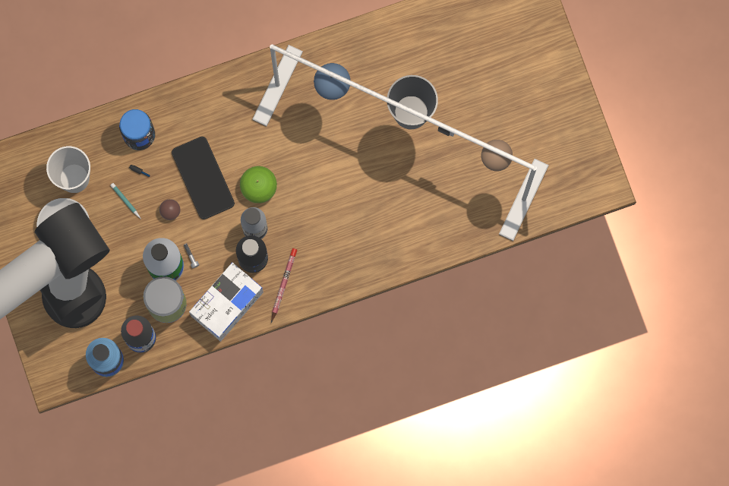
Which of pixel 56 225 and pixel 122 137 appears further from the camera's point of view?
pixel 122 137

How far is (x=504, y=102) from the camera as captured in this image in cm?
559.7

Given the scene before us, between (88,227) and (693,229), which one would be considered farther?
(693,229)

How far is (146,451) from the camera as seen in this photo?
641.4 cm

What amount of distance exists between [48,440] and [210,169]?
109.7 cm

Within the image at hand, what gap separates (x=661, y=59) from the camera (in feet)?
21.473

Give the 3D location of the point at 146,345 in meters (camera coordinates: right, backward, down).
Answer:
(-0.404, -5.443, 0.189)

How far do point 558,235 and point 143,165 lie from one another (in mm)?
1248

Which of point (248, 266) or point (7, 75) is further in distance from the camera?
point (7, 75)

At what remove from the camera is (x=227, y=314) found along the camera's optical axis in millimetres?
5465

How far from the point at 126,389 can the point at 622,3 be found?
4.584ft

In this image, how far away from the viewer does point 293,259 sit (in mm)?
5544

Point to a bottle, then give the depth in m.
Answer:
(138, 334), 5.372 m

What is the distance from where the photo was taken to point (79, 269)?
502.4 cm

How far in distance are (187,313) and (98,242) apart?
0.555 m

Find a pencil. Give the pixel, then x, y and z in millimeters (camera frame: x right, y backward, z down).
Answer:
(283, 283), at (-152, -5535, 77)

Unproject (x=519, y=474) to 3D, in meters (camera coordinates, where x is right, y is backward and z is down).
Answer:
(0.337, -6.407, 0.504)

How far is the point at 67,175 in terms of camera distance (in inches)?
219.34

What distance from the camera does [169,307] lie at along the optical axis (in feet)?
17.805
